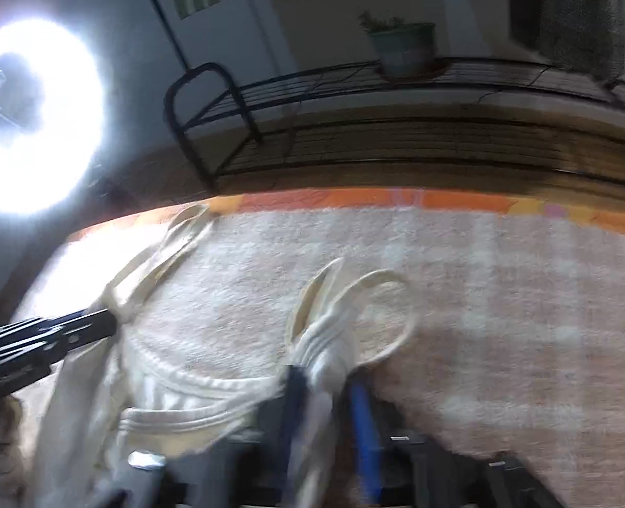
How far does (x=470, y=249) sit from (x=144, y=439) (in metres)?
0.188

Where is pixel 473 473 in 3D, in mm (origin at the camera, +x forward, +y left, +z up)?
(55, -38, -50)

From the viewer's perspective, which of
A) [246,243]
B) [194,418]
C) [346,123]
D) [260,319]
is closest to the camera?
[194,418]

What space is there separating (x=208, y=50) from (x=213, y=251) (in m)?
1.331

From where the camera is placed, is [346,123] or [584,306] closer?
[584,306]

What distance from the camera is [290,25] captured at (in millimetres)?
978

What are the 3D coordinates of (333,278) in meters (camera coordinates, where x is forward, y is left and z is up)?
(0.158, -0.011, -0.012)

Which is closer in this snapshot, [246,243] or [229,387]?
[229,387]

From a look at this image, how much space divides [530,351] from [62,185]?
20.89 inches

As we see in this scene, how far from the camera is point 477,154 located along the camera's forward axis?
717mm

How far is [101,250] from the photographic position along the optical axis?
31.3cm

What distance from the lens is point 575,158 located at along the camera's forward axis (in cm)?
61.9

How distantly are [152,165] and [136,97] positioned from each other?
1.321 ft

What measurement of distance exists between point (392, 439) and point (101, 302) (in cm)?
21.7

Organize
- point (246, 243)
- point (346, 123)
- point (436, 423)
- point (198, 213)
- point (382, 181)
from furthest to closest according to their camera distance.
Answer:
point (346, 123) > point (382, 181) > point (198, 213) > point (246, 243) > point (436, 423)

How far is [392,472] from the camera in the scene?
6.0 centimetres

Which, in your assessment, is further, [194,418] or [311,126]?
[311,126]

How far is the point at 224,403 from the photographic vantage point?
5.03 inches

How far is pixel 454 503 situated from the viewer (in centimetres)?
4.5

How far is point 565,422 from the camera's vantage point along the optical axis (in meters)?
0.078

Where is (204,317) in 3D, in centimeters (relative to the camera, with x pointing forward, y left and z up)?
(17.5, 6.2, -3.6)

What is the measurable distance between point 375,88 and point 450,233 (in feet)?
1.963

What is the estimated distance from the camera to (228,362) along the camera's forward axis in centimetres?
14.7
